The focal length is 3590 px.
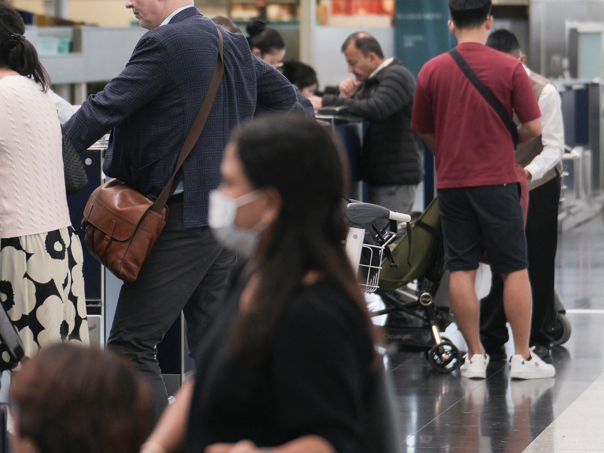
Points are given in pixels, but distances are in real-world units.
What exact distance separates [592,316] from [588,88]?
521 inches

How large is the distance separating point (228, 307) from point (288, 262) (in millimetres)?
293

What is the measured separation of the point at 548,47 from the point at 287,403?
1455 inches

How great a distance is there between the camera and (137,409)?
17.3 feet

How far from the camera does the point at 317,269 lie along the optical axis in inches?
215

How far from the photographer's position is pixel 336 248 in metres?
5.54

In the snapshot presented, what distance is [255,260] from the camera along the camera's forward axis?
552cm

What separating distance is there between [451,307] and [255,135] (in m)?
12.7

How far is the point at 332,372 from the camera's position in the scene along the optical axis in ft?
17.5

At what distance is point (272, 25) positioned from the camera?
41.0 meters

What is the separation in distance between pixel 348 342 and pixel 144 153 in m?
5.84

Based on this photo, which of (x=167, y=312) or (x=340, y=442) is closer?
(x=340, y=442)

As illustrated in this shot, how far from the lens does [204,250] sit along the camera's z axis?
11.2 metres

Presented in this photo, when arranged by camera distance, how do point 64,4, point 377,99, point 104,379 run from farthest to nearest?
point 64,4 > point 377,99 > point 104,379

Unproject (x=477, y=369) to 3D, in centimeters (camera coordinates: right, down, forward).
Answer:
(84, 68, 1720)

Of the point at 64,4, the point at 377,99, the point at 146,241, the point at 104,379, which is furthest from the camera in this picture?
the point at 64,4

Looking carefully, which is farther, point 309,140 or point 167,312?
point 167,312

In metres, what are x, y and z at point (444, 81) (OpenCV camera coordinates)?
(0.64, -0.65, 16.24)

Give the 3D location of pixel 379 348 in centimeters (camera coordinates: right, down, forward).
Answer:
(12, 19, 548)

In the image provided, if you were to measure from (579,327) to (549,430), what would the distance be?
592 centimetres

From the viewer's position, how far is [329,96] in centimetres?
2390

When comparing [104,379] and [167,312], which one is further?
[167,312]

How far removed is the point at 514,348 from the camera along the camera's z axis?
17140 mm
